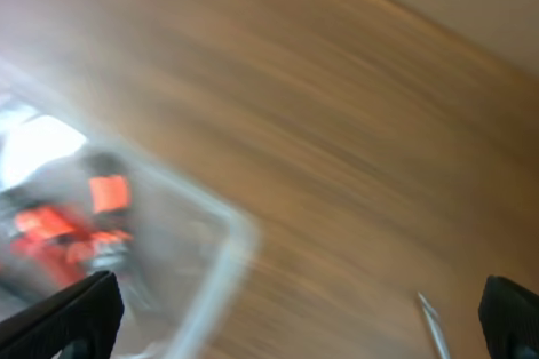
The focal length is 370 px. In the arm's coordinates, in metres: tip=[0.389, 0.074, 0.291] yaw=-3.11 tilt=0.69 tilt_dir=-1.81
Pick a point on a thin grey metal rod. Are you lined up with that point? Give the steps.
Thin grey metal rod: at (430, 322)
Spot straight below the gripper: (237, 256)
Offset right in the image ≈ 0.214 m
Offset up in the image ≈ -0.072 m
Image right, in the arm's axes = (cos(yaw), sin(yaw)) = (cos(-3.11), sin(-3.11)) = (-1.000, -0.032)
Image up, in the arm's axes = (-sin(yaw), cos(yaw)) = (0.032, -1.000)
Move = offset right × image right + offset up × image up = 0.214 × (-1.000, -0.032) + (-0.072) × (0.032, -1.000) = (-0.216, 0.065) m
Goal = tip + move = (0.389, 0.074) + (-0.216, 0.065) = (0.173, 0.139) m
Distance to move = √((-0.216)² + 0.065²) = 0.226 m
Lined up (within 0.02 m)? 0.226 ≥ 0.02, so no
